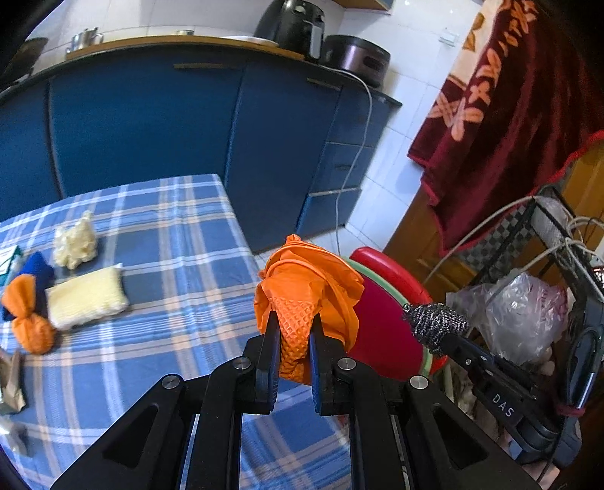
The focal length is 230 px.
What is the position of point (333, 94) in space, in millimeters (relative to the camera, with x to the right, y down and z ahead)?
(122, -553, 639)

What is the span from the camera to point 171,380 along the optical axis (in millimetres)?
60

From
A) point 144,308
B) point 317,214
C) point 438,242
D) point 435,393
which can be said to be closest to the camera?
point 435,393

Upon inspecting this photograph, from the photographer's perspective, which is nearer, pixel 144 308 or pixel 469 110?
pixel 144 308

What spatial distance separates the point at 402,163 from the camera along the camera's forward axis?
0.975 meters

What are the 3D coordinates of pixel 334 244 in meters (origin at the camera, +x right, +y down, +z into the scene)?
(0.199, -0.070, 1.223)

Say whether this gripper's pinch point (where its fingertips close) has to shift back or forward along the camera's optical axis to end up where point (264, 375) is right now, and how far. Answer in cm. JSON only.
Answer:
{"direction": "back", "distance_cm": 6.1}

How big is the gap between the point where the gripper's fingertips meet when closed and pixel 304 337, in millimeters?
33

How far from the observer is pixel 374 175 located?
1107 mm

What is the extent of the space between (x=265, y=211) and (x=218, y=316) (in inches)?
27.85

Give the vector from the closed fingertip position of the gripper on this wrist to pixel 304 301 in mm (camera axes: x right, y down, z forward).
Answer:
(4, -14, -20)

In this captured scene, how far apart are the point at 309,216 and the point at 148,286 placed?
0.919 m

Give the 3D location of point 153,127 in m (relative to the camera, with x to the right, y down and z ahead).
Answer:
(-0.323, -0.293, 0.391)

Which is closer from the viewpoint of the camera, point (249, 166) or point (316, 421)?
point (316, 421)

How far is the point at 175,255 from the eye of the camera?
219mm

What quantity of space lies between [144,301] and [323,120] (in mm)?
778

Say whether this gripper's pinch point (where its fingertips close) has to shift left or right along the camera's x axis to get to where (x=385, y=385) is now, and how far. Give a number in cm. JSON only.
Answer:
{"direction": "right", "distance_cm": 3.1}

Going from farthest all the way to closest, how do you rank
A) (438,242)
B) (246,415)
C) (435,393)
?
(438,242) → (246,415) → (435,393)

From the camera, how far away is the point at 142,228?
0.758 ft

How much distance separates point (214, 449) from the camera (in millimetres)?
38

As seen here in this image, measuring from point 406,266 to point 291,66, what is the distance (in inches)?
37.01

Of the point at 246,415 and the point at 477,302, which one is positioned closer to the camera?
the point at 246,415

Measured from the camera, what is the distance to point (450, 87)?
542mm

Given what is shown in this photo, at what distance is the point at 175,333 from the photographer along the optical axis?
6.45 inches

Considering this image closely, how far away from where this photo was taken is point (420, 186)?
93.2 cm

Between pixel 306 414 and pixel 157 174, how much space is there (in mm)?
586

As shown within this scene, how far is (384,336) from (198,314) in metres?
0.336
